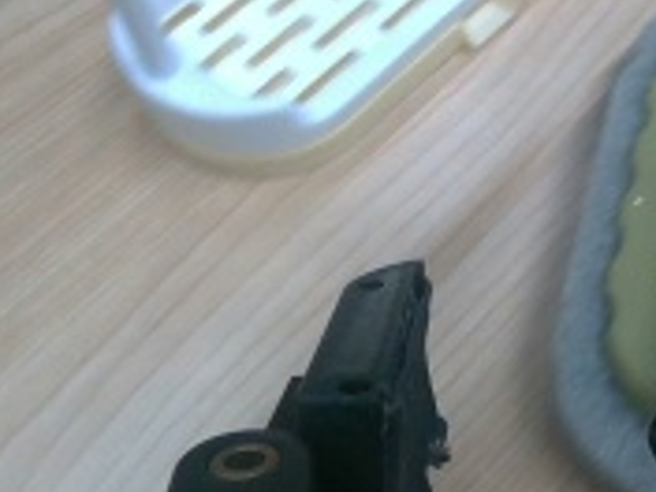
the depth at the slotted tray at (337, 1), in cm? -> 22.7 cm
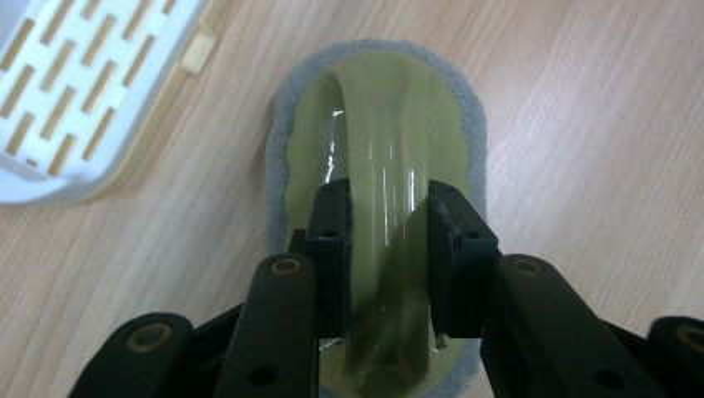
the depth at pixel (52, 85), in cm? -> 13.7 cm
